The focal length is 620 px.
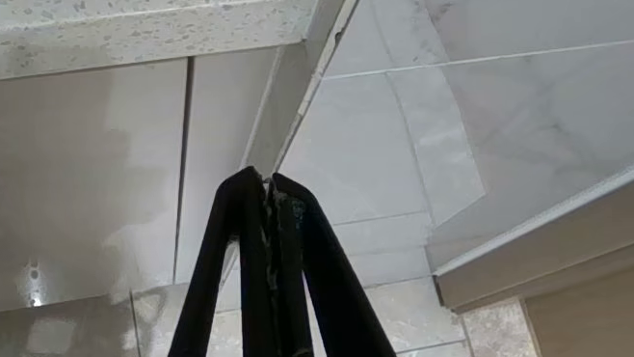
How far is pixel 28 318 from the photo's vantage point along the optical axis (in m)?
0.934

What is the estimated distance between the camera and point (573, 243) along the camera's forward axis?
77.3 centimetres

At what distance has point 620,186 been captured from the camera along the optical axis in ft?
2.279

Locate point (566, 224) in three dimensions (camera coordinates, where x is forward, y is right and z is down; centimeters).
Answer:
(78.2, 28.8, 5.5)

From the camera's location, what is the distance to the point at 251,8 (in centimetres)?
28.9

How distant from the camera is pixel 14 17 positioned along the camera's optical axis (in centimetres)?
25.2

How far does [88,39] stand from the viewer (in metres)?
0.272

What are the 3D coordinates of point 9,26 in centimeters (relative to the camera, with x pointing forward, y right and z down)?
(25.0, -13.0, -6.5)

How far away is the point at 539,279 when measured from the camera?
86.2 centimetres

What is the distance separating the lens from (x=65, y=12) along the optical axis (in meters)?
0.258

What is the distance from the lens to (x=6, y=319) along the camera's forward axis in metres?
0.928
